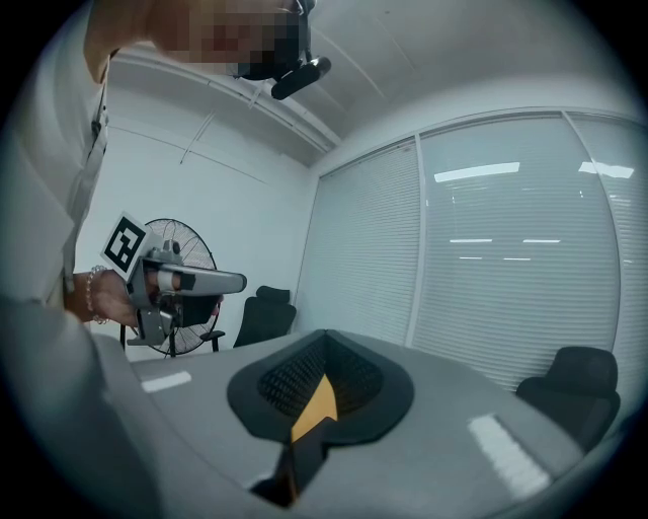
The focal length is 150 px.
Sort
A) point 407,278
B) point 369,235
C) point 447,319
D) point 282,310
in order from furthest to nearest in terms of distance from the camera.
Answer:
1. point 282,310
2. point 369,235
3. point 407,278
4. point 447,319

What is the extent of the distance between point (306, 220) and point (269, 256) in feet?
1.827

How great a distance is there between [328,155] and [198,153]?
1402 millimetres

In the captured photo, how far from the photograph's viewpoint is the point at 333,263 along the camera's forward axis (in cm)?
122.5

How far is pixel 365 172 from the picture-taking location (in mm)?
1167

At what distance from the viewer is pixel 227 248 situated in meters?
1.325

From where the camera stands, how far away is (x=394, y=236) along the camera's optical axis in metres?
0.892

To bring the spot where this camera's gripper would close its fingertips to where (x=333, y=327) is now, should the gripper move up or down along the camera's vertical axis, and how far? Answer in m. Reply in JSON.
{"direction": "down", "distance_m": 0.471}

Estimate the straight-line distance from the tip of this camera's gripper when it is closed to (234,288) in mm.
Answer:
125

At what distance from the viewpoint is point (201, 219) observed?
1.167m

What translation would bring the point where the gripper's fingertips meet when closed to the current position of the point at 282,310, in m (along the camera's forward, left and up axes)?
(1.306, 0.413, -0.459)

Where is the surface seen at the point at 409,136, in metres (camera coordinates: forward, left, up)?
(0.874, -0.614, 0.898)

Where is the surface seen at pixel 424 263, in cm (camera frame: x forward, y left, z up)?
(72.6, -51.7, -2.7)

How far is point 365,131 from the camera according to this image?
1.251 metres

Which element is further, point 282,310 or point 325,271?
point 282,310

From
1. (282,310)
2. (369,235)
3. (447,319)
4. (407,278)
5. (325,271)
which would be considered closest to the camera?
(447,319)

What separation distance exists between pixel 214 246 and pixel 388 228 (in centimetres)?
148.5

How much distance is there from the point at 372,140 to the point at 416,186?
2.367 ft

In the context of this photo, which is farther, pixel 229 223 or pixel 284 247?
pixel 284 247

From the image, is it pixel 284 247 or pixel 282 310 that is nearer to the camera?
pixel 282 310

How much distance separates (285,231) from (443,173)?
1.521m

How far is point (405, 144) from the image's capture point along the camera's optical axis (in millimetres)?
922

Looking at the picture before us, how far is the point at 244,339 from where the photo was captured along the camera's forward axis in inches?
50.44

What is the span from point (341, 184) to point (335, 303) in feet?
3.463

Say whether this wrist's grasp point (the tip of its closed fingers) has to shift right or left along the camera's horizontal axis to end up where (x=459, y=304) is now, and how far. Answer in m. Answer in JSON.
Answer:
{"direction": "right", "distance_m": 0.629}

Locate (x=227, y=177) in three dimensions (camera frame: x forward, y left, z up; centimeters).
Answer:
(127.7, 99.1, 80.0)

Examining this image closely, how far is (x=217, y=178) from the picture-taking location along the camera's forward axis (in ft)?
3.993
